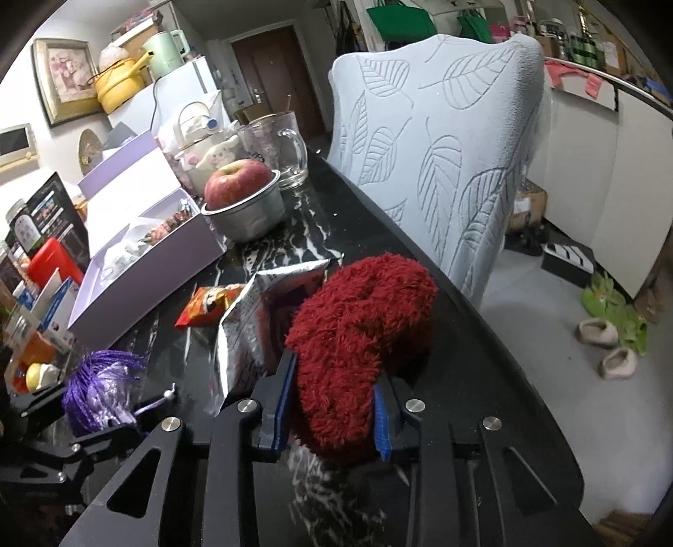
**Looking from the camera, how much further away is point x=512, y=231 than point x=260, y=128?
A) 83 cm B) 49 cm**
A

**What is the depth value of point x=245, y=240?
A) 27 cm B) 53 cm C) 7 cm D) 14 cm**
A

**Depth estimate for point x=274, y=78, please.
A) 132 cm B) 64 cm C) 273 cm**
C

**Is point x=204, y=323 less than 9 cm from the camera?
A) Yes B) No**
B

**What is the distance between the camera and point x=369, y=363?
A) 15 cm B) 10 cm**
B

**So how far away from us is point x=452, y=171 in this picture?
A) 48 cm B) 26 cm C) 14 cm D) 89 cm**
B

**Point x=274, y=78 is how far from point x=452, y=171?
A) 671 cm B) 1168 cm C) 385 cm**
C

